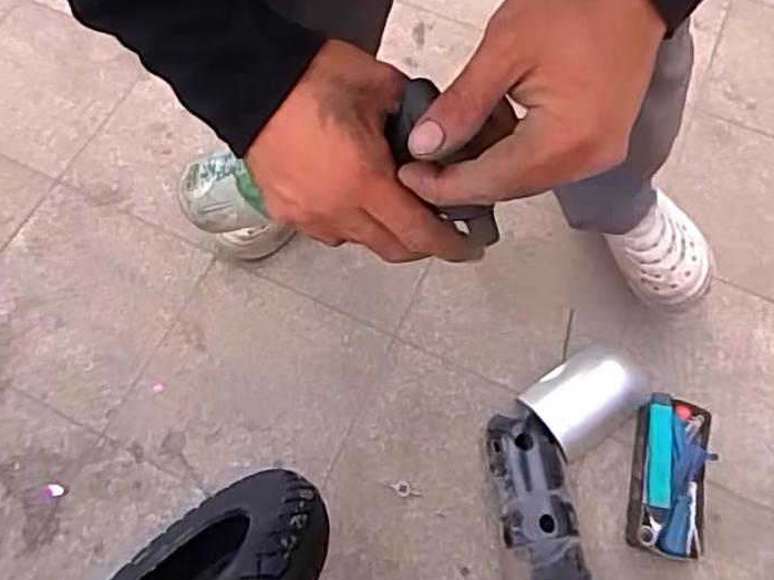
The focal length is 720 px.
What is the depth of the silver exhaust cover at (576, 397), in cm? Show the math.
Opposite edges: (546, 430), (629, 360)
Actual span ≈ 15.1 cm
Span in the image = √((629 − 546)² + (430 − 360)²) = 109 px
Depth = focal length × actual span ÷ span in the image = 720 × 15.1 ÷ 109 = 99.7 cm
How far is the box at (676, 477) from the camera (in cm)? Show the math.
Opposite edges: (679, 399), (664, 557)
Actual span ≈ 20.9 cm
Span in the image = √((679 − 664)² + (557 − 399)²) = 159 px
Depth = focal length × actual span ÷ span in the image = 720 × 20.9 ÷ 159 = 94.6 cm
